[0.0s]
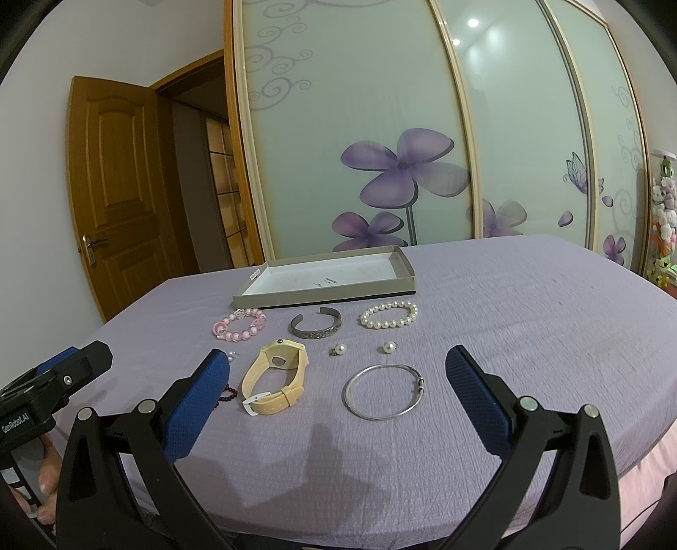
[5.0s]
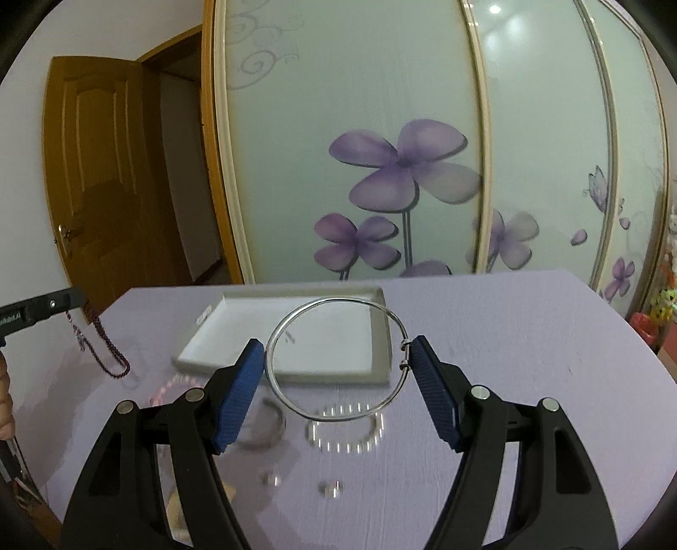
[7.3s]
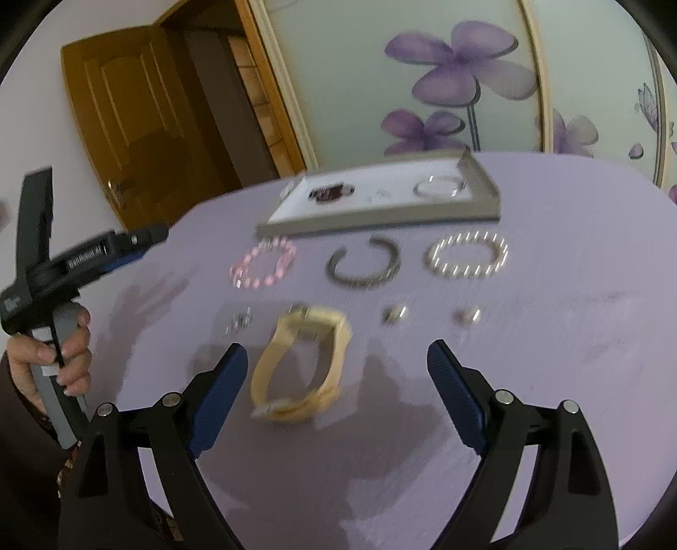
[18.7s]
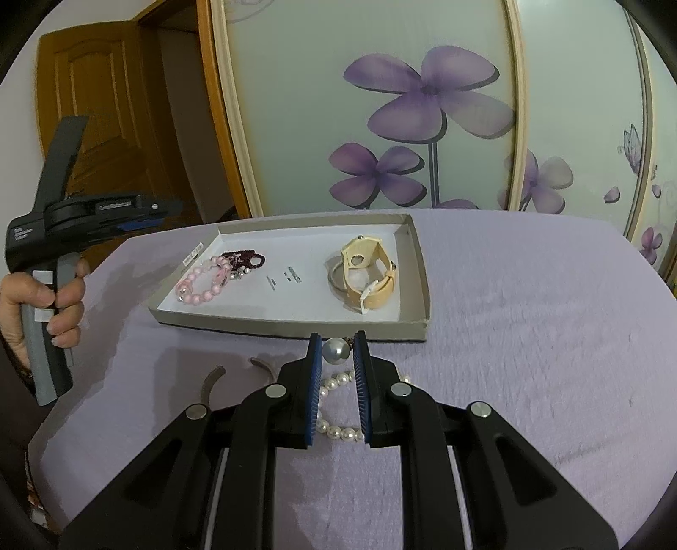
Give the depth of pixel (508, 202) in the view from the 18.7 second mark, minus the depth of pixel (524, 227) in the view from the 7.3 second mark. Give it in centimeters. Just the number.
44.6
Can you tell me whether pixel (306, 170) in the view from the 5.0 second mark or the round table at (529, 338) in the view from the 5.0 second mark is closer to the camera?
round table at (529, 338) in the view from the 5.0 second mark
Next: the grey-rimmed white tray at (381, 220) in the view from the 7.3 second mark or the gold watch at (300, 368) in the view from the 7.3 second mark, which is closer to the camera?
gold watch
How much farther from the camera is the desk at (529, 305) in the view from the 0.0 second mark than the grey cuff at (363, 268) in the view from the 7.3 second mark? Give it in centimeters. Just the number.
4.3
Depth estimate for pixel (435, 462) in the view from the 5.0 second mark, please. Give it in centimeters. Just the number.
17.4
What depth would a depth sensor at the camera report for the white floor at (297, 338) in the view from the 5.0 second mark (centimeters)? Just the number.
35.5
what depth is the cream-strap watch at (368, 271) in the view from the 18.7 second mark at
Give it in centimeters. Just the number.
28.7
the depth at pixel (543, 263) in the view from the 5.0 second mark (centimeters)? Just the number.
83.2
